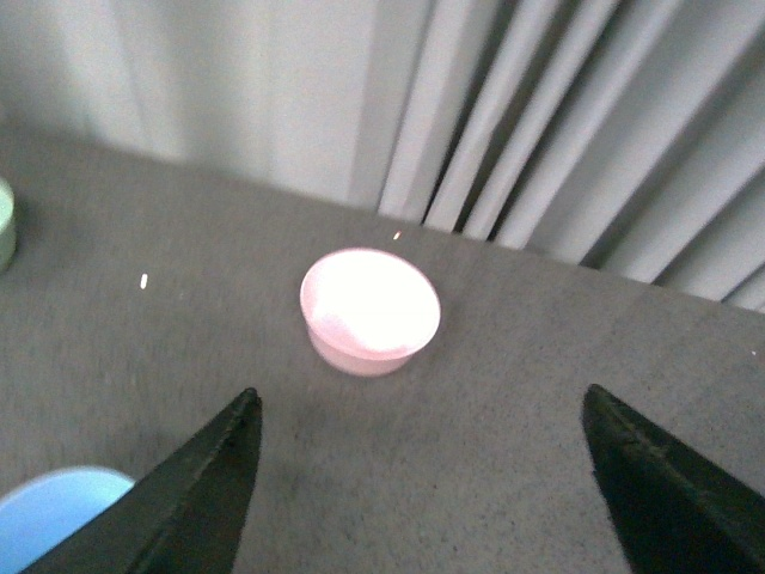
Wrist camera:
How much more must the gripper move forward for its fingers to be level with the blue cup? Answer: 7.0 cm
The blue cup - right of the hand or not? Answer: no
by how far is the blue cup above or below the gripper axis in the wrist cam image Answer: down 13.2 cm
